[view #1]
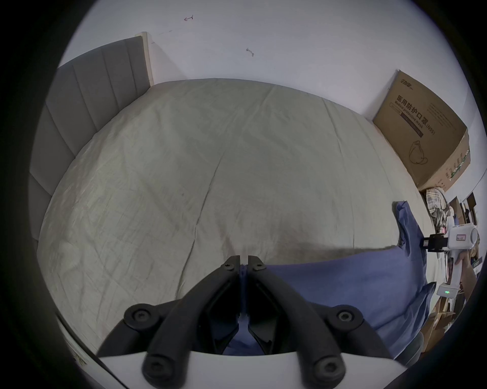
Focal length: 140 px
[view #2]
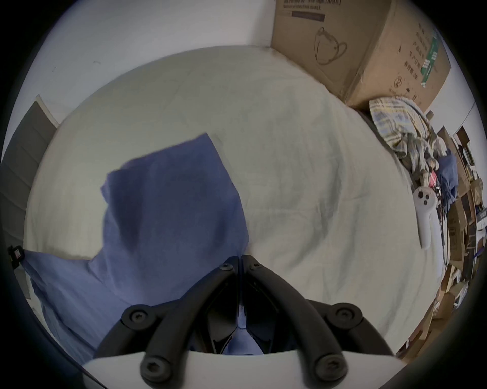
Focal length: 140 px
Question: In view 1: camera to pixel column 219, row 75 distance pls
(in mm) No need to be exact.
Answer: About 613 millimeters.

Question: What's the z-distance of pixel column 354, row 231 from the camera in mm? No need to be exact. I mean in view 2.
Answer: About 133 millimeters.

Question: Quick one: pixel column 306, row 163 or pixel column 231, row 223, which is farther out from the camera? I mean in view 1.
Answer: Pixel column 306, row 163.

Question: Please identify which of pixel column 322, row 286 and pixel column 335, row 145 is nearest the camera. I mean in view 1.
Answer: Pixel column 322, row 286.

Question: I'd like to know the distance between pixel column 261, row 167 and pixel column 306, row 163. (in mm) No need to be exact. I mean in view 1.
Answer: About 104 millimeters.

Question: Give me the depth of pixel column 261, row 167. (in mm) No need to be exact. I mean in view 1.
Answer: About 263 millimeters.

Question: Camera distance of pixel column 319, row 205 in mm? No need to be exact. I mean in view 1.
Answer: About 232 millimeters.

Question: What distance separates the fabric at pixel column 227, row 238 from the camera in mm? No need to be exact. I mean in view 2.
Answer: About 127 millimeters.

